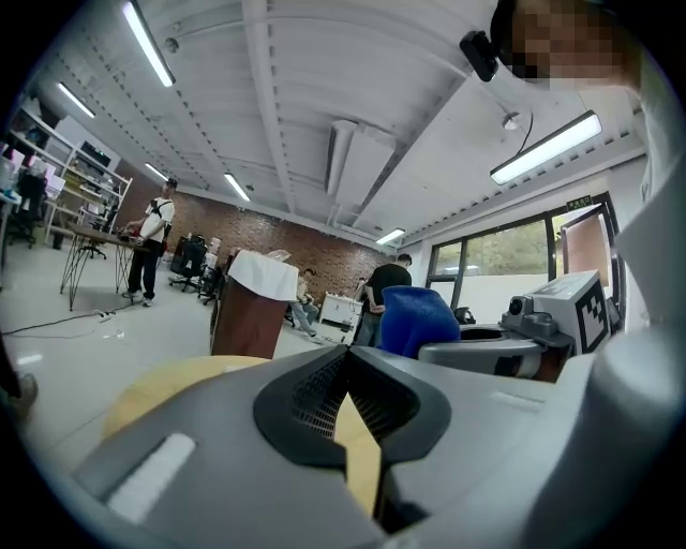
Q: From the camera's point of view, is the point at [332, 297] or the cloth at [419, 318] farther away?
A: The point at [332, 297], by depth.
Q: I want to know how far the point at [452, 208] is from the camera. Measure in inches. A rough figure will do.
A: Somewhere near 99 in.
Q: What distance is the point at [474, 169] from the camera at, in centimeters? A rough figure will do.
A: The depth is 159 cm.
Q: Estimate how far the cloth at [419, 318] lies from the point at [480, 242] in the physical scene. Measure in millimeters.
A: Roughly 3354 mm.
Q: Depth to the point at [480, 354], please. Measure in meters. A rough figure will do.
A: It's roughly 0.08 m from the lens.
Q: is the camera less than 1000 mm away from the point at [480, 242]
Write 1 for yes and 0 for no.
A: 0
